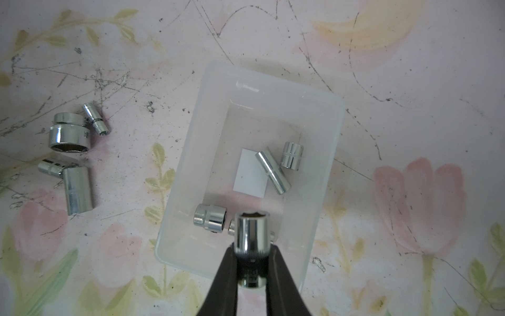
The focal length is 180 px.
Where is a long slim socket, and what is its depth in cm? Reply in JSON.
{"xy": [272, 169], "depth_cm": 18.3}
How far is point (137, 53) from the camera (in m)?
0.211
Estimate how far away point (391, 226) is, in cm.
19.7
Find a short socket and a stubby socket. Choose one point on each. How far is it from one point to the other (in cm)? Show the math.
Short socket: at (292, 154), depth: about 18.4 cm
Stubby socket: at (211, 220), depth: about 17.3 cm
Gap across the image: about 10.2 cm
Depth gap = 18.4 - 17.3 = 1.1 cm
Total distance = sqrt(gap across the image^2 + depth gap^2) = sqrt(10.2^2 + 1.1^2) = 10.3 cm
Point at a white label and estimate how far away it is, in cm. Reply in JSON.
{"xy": [250, 175], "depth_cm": 19.9}
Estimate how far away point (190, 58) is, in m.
0.210
